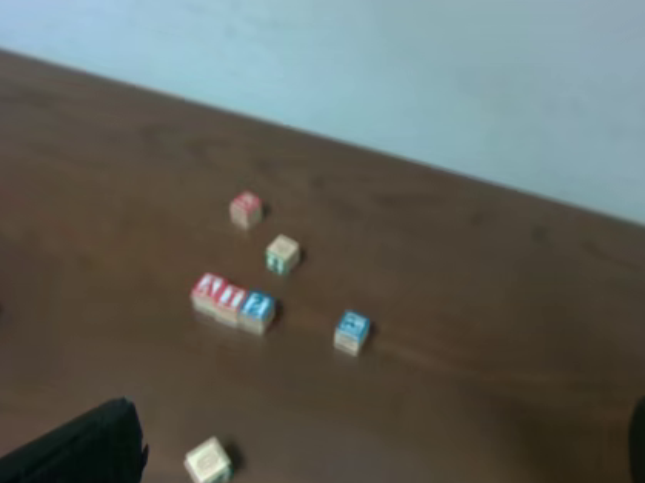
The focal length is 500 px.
**If I'm looking through this camera, how far away is the point at (571, 260), in millimetres?**
664

**Guess how far the point at (253, 309) is from the lens. Answer in millimetres.**
566

**Give an estimate of the distance between the point at (253, 309) and the point at (407, 396). Answer in millimetres.**
194

**Judging from the image, how far is the point at (622, 166) from the point at (562, 54), in millimetres?**
193

**At what distance from the camera does the point at (407, 396) appear, in millimetres?**
531

